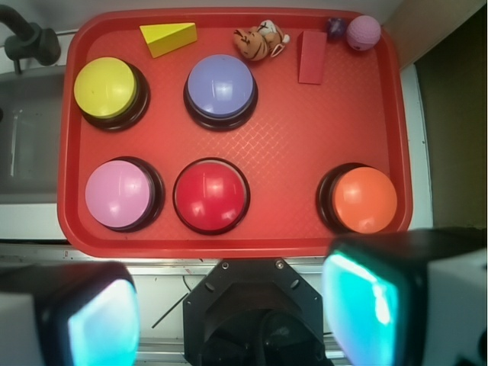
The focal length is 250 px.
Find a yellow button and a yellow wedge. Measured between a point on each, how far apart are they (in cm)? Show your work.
Yellow button: at (109, 91), depth ≈ 27.1 cm
Yellow wedge: at (168, 37), depth ≈ 28.4 cm
Offset across the image ≈ 9.2 cm
Depth offset = 28.4 - 27.1 = 1.3 cm
Straight-line distance = √(offset across the image² + depth offset²) = √(9.2² + 1.3²) = 9.3 cm
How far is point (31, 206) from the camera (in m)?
0.29
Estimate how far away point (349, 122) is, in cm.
30.3
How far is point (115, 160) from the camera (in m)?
0.26
